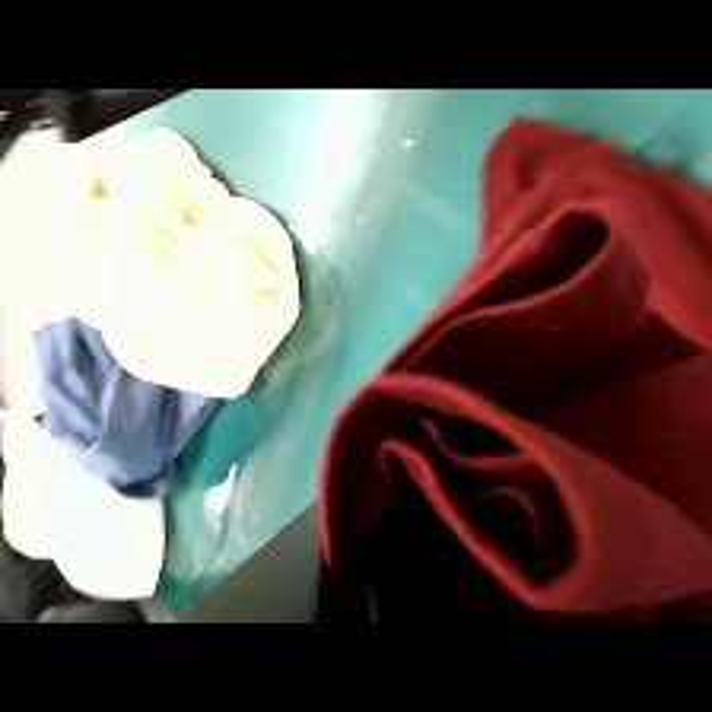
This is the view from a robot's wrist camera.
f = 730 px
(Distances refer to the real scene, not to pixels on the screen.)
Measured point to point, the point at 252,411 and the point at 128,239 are 0.214 m apart.
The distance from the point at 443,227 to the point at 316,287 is 0.122 m.
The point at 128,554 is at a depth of 0.726 m.
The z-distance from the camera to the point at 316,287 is 0.542 m.
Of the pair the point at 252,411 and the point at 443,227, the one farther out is the point at 252,411.
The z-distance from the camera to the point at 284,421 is 0.585 m.
